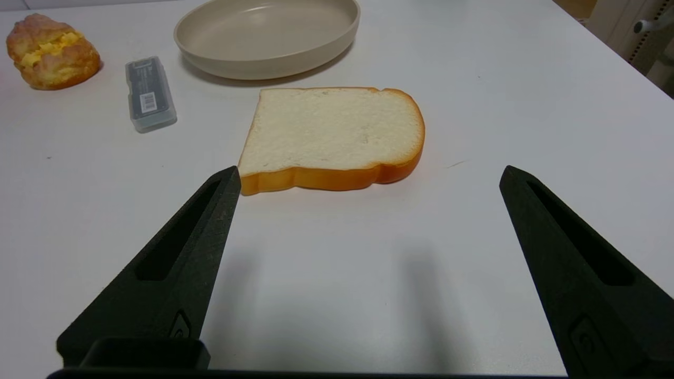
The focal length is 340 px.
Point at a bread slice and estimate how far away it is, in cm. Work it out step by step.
Position in the image: (335, 140)
Endpoints: (245, 142), (424, 133)
Span in pixels = sqrt((424 - 245)^2 + (142 - 133)^2) = 179 px
Actual span ≈ 13.6 cm
Distance = focal length * actual span / span in pixels = 340 * 13.6 / 179 = 25.8 cm
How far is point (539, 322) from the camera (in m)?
0.179
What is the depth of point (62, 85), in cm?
37.0
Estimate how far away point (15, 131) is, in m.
0.322
